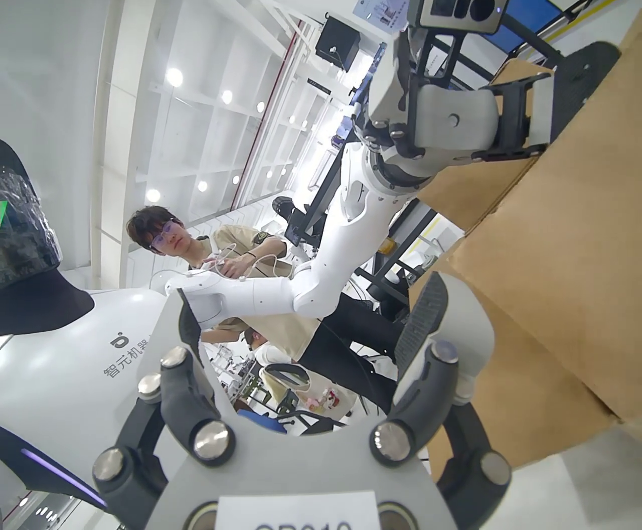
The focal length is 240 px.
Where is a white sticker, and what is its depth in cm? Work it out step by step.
Location: (333, 510)
Opposite edges: (217, 510), (377, 510)
Size in the image = 377 - 217 = 160 px
Actual size: about 3.1 cm
Distance = focal length * actual size / size in the image = 240 * 3.1 / 160 = 4.7 cm
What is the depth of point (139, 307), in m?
0.379
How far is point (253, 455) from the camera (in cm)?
5.4
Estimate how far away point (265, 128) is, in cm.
473.4
